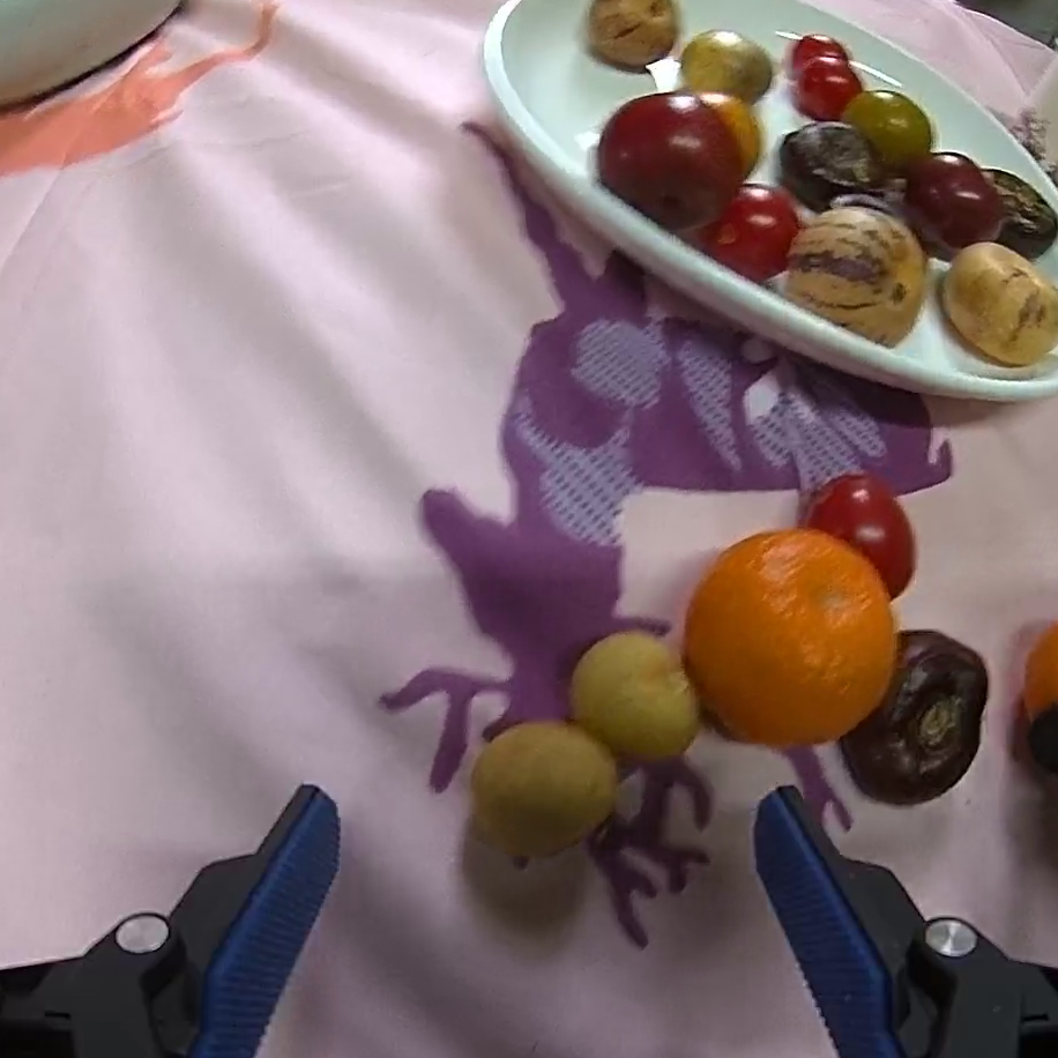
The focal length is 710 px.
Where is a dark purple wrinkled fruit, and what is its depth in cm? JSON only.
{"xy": [916, 734], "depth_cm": 14.7}
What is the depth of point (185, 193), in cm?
18.1
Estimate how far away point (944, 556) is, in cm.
18.4
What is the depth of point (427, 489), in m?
0.165
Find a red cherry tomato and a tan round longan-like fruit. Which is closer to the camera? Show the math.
Red cherry tomato: at (864, 529), depth ≈ 15.5 cm
Tan round longan-like fruit: at (544, 789), depth ≈ 13.1 cm
Comparison: 13.1 < 15.5
Closer to the camera: tan round longan-like fruit
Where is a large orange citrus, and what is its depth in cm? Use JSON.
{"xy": [790, 636], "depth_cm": 13.0}
